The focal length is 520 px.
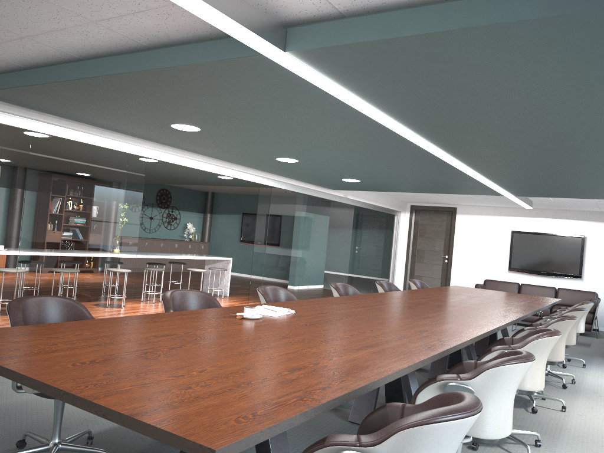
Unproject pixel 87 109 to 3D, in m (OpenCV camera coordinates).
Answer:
(-1.71, -0.93, 4.16)

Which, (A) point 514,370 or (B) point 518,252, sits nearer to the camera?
(A) point 514,370

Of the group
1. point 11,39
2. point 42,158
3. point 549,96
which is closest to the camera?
point 549,96

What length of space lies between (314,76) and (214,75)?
0.59 meters

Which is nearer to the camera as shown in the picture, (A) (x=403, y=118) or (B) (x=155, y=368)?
(B) (x=155, y=368)

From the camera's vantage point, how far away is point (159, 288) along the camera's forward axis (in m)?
9.74

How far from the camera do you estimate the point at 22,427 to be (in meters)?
2.87

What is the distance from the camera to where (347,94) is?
9.83ft

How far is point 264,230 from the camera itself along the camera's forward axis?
294 inches

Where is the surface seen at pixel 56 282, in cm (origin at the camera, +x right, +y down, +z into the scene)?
(-225, 52, 480)

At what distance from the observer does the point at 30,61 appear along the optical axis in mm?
3544

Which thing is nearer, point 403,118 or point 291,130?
point 403,118

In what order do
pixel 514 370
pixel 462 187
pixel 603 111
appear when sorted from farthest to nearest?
1. pixel 462 187
2. pixel 603 111
3. pixel 514 370

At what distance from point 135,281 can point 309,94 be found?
27.2ft

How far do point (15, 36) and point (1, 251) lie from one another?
2.02m

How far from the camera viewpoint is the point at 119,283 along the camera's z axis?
5.40m

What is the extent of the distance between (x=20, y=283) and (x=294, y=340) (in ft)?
10.5

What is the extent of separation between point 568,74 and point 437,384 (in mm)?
1518

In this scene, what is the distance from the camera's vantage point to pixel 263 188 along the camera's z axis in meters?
7.39

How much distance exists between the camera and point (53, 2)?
252 centimetres

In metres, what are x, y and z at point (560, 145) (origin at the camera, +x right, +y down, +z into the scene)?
(1.90, -0.59, 3.86)

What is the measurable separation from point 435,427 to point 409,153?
3.64 m

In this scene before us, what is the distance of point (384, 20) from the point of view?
85.9 inches
